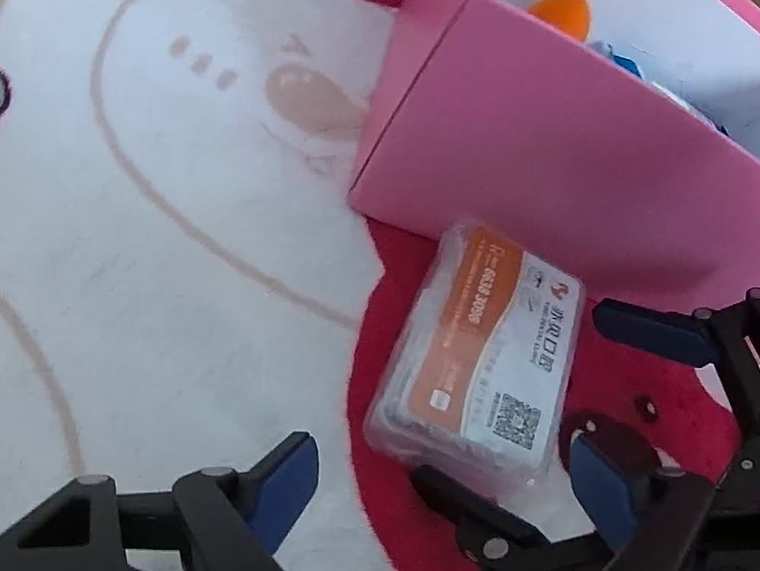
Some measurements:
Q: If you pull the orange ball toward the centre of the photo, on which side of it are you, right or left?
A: Left.
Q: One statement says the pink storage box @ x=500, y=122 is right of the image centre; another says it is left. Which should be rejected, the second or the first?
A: The second.
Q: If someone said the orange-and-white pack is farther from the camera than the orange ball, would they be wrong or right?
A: Wrong.
